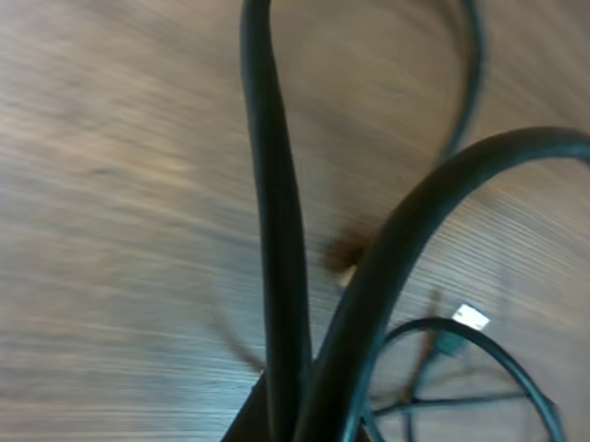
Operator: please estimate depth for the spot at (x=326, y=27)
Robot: Maybe 16.5 cm.
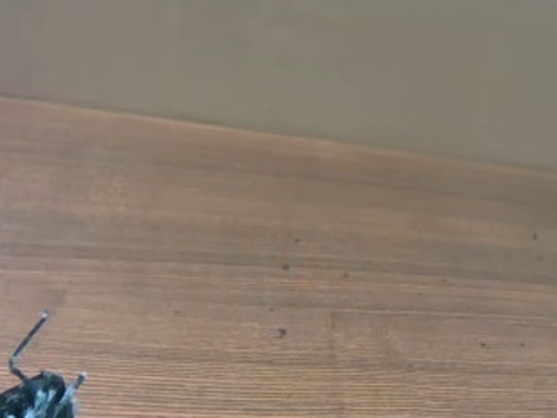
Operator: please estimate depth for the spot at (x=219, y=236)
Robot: Maybe 44.6 cm.
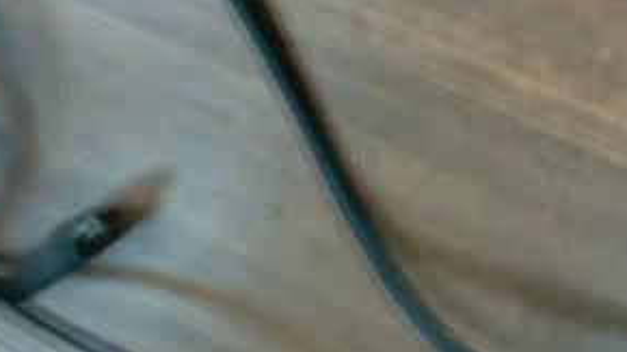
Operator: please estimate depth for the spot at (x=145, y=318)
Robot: Maybe 22.1 cm.
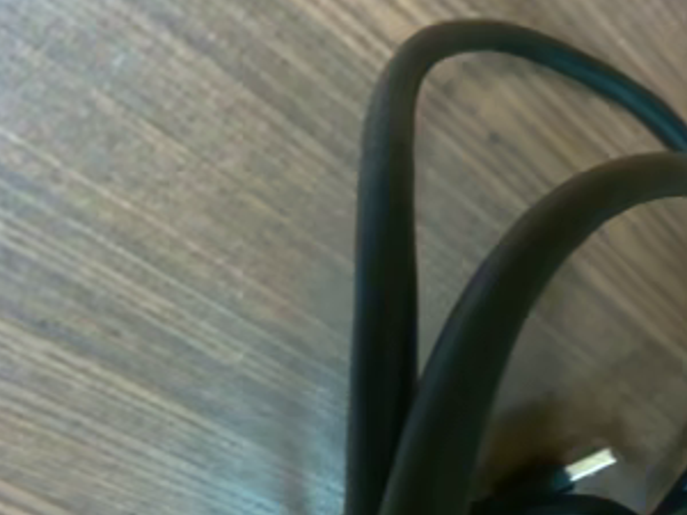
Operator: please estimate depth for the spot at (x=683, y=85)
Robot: Maybe 15.8 cm.
